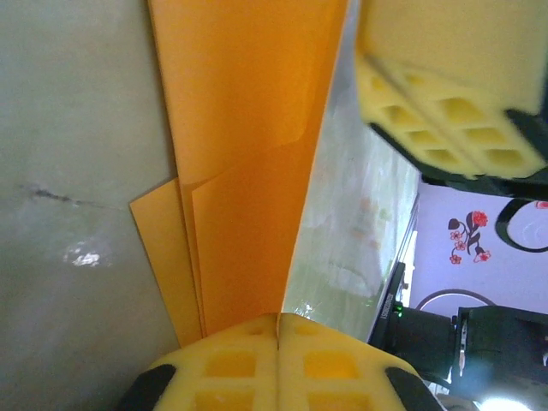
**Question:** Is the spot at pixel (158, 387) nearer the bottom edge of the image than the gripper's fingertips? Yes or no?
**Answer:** yes

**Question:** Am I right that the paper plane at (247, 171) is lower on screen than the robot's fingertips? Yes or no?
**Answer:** no

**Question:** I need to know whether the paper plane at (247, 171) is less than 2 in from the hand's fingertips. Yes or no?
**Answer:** yes

